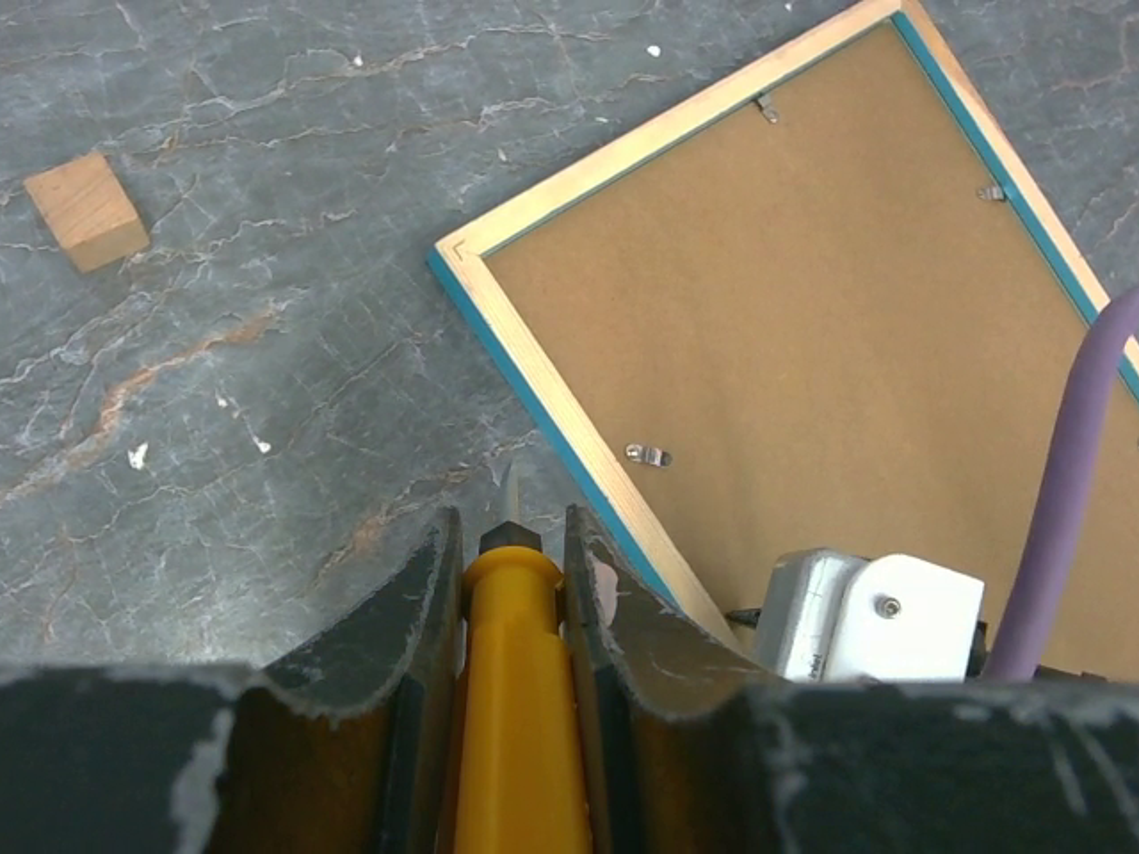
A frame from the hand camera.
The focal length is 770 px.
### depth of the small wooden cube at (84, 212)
About 29 centimeters.

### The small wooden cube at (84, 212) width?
About 3 centimeters across.

